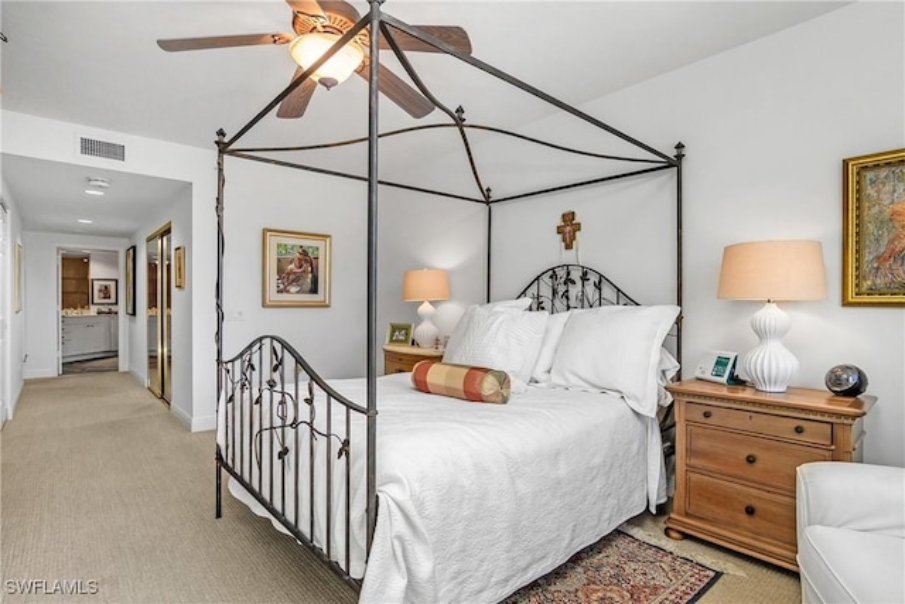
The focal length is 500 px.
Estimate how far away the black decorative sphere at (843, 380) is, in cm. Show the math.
Edge pixels: (824, 381), (868, 381)
True span ~ 18.5 cm
Apparent span = 868 - 824 = 44 px
Depth = focal length * true span / apparent span = 500 * 18.5 / 44 = 210.2 cm
